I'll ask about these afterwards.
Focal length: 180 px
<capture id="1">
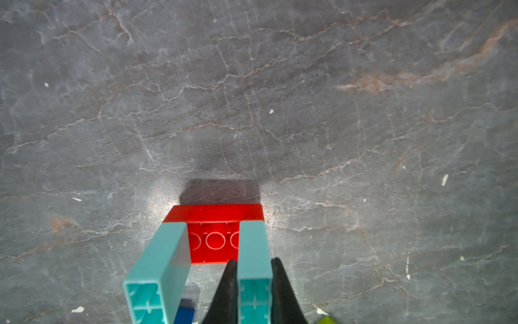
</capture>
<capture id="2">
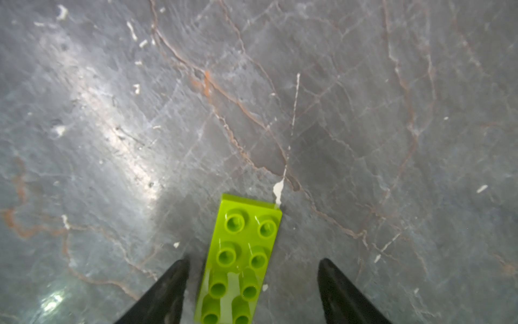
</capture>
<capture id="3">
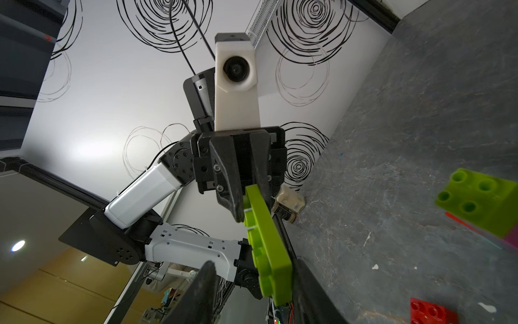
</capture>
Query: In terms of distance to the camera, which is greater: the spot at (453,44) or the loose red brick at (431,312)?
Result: The spot at (453,44) is further.
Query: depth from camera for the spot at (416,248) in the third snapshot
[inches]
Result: The spot at (416,248) in the third snapshot sits about 9.5 inches away.
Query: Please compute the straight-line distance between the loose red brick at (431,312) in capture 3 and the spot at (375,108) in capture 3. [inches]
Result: Looks like 16.1 inches.
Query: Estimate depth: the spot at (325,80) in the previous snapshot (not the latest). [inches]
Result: Maybe 3.7 inches.
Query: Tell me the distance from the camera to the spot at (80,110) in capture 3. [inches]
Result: The camera is 24.9 inches from the spot at (80,110) in capture 3.
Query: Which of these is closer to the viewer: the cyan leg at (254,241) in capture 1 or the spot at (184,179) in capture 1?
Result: It looks like the cyan leg at (254,241) in capture 1 is nearer.
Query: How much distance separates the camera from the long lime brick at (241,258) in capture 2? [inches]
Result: Estimated at 3.6 inches.
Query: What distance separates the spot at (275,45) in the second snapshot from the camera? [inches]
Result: 3.4 inches.
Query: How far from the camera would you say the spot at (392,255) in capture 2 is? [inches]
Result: 4.9 inches from the camera.
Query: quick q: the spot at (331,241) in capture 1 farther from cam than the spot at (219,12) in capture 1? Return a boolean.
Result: true
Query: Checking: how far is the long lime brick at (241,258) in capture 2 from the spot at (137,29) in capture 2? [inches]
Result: The distance is about 4.2 inches.
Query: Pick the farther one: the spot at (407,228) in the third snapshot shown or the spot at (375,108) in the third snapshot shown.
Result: The spot at (375,108) in the third snapshot shown is farther.
